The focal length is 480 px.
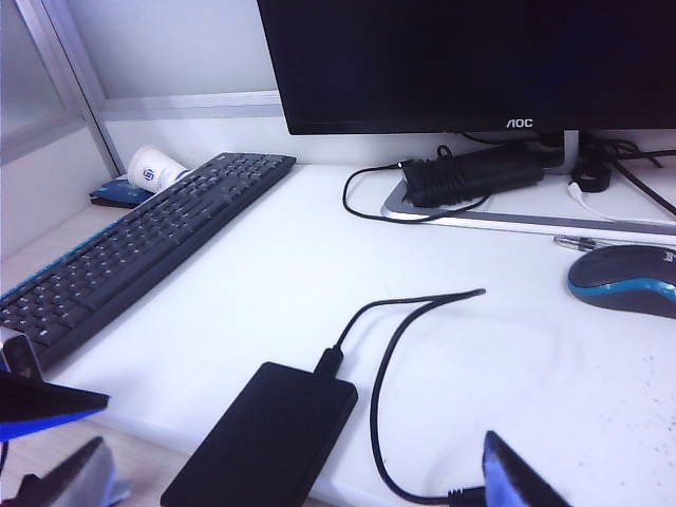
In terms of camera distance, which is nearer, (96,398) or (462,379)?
(96,398)

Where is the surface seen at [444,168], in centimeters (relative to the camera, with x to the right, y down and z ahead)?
(11.7, -9.8, 56.1)

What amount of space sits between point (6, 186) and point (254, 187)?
42.8 cm

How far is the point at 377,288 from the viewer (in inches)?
17.29

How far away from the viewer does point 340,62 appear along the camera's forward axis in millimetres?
470

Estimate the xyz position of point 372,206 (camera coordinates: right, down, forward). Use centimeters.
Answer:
(3.4, -5.4, 57.2)

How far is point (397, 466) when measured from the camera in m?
0.292

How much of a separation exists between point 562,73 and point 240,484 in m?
0.396

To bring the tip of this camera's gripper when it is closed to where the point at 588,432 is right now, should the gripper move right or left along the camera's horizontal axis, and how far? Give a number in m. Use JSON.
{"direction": "right", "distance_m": 0.155}

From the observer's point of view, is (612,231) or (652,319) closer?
(652,319)

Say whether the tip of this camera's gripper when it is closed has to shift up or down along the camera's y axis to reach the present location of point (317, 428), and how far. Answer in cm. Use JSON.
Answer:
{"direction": "down", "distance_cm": 7.6}

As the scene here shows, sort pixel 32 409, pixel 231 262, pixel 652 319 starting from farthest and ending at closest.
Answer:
pixel 231 262
pixel 652 319
pixel 32 409

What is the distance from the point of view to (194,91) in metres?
0.692

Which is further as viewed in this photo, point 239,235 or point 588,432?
point 239,235

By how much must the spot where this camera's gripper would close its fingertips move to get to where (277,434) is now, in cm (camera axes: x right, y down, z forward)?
(-3.4, 8.1, 21.4)

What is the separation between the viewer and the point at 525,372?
332mm

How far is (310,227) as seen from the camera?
1.822 feet

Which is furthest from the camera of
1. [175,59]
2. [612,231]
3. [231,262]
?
[175,59]

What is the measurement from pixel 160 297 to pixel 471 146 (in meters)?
0.400

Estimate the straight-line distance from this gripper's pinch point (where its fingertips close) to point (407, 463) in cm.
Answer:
22.2

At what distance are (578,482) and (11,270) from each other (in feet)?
2.477

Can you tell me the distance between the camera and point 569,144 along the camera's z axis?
53.1 centimetres

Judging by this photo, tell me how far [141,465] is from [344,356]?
158 millimetres

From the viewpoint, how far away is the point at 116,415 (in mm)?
362

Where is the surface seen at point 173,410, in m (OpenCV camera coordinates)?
(-0.127, 0.118, 0.360)

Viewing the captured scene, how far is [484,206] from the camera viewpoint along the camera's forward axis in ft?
1.724

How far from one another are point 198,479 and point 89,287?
0.917 ft
